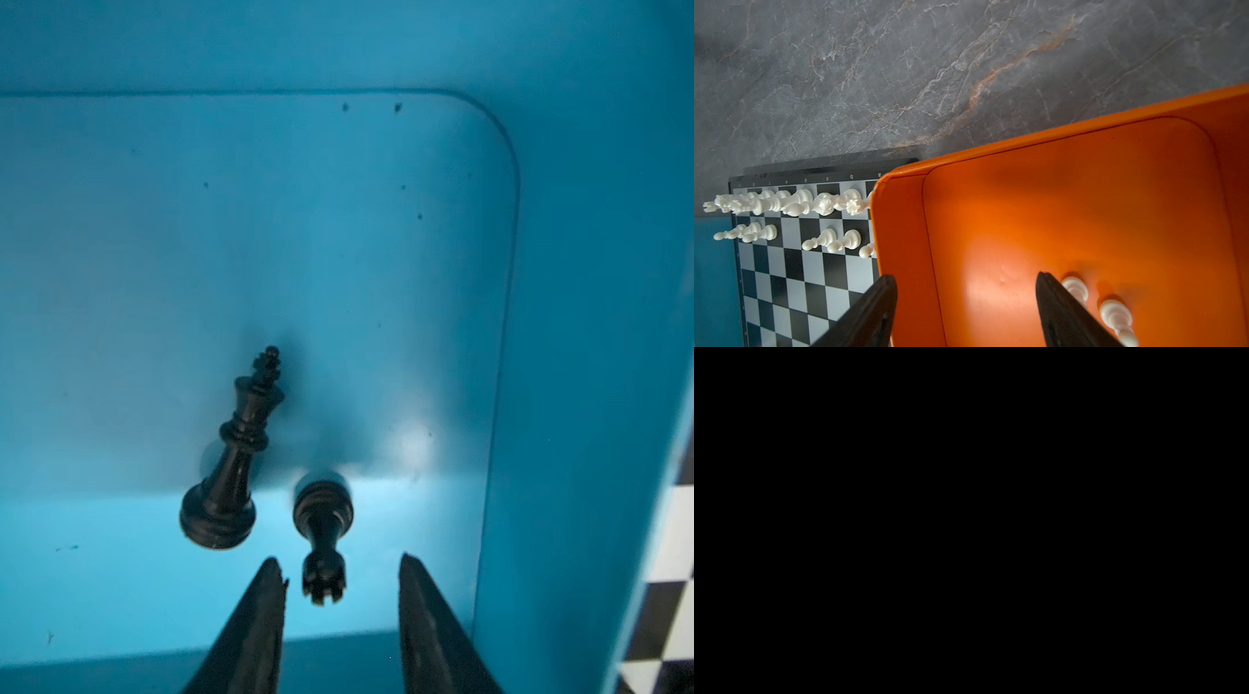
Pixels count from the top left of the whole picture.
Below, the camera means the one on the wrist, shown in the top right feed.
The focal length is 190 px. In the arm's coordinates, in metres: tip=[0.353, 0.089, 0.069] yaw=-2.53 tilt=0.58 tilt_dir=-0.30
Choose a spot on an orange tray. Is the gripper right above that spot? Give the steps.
Orange tray: pixel (1084, 195)
Going straight down, the gripper lands at: (990, 243)
Offset right in the image ≈ 0.061 m
Offset up in the image ≈ 0.035 m
Image right, in the arm's axes = (cos(yaw), sin(yaw)) = (cos(-2.53), sin(-2.53)) = (-0.819, -0.574)
Image up, in the arm's axes = (-sin(yaw), cos(yaw)) = (0.574, -0.819)
Move = offset right × image right + offset up × image up = 0.061 × (-0.819, -0.574) + 0.035 × (0.574, -0.819) = (-0.030, -0.064) m
Goal = tip + move = (0.353, 0.089) + (-0.030, -0.064) = (0.323, 0.025) m
Distance to move = √((-0.030)² + (-0.064)²) = 0.071 m
Lined up (within 0.02 m)? 0.071 ≥ 0.02, so no
